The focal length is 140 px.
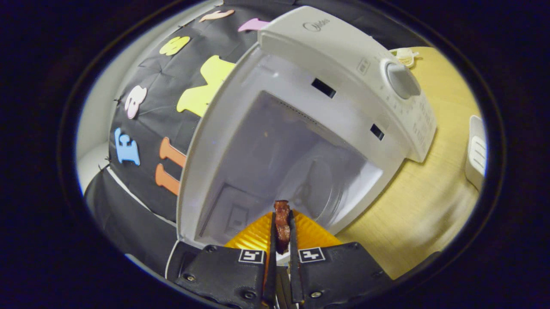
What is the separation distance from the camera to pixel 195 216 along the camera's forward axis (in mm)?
123

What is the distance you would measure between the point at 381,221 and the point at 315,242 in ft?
0.541

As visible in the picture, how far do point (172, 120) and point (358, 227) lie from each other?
2.652 ft

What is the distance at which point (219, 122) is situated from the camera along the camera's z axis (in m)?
0.089

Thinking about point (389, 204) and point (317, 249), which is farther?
point (389, 204)

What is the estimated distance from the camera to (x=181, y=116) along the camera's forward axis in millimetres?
501

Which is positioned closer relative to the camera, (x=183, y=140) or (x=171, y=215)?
(x=183, y=140)

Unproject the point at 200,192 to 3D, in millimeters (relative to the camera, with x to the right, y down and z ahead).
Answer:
(-72, 37, 109)

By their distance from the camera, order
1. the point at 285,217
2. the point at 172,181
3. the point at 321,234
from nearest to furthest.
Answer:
the point at 321,234, the point at 285,217, the point at 172,181

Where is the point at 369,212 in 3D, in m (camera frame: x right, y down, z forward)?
(0.162, 0.109, 0.182)

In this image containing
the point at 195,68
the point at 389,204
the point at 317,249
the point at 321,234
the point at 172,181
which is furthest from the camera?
the point at 172,181

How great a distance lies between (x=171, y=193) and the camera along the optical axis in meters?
0.593

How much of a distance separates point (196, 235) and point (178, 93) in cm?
71.2

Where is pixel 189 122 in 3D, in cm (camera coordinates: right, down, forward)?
(-40.3, -18.8, 50.8)

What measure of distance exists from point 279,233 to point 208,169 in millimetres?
82

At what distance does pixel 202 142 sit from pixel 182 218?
4.59 inches

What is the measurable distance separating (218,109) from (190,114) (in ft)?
1.935

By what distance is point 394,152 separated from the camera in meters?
0.128

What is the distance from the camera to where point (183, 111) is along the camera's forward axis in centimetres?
50.2

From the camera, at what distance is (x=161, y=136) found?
493 mm

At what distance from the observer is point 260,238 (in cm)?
8.3

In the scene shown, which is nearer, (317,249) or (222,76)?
(317,249)

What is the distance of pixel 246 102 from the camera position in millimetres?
88
